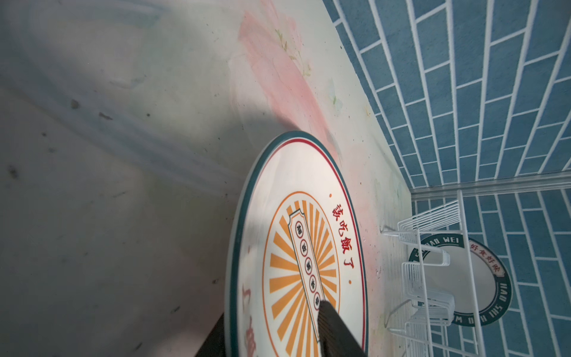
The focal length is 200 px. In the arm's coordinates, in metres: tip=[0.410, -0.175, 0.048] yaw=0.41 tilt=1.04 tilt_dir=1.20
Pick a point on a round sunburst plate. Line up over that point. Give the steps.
Round sunburst plate: at (296, 264)
Spot straight below the gripper: (252, 304)
Error right in the picture: about 0.046 m
Error up in the picture: about 0.014 m
Picture right, in the arm's axes = (cos(yaw), sin(yaw)) = (cos(0.41), sin(0.41)) = (0.917, 0.399)
Picture up, in the arm's axes = (-sin(yaw), cos(yaw)) = (-0.399, 0.917)
Move = error right * picture right + error up * picture up = 0.046 * (0.917, 0.399) + 0.014 * (-0.399, 0.917) = (0.037, 0.031) m
Goal = tip + move = (0.410, -0.175) + (0.037, 0.031) = (0.447, -0.144) m
Length of the move = sqrt(0.037^2 + 0.031^2) = 0.048 m
Lined up before the move (within 0.02 m)? 0.048 >= 0.02, so no
